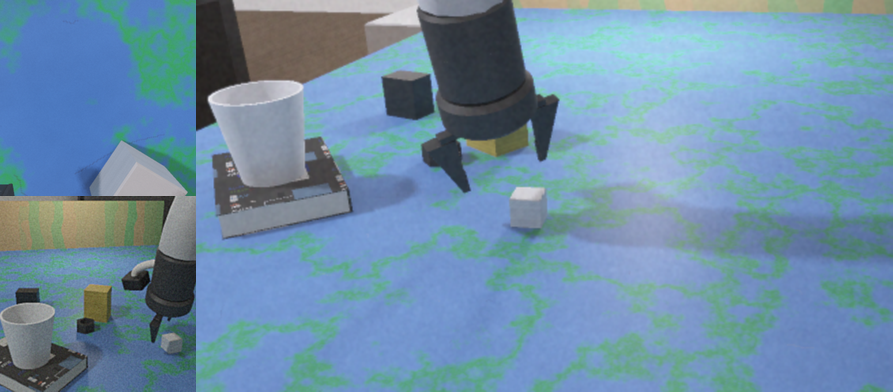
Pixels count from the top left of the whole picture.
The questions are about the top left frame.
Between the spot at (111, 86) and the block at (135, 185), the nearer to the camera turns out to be the block at (135, 185).
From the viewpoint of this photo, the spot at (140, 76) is 5.1 inches away.
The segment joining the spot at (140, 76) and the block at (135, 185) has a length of 2.0 inches.
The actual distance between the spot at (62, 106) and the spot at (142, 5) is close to 2.3 inches.
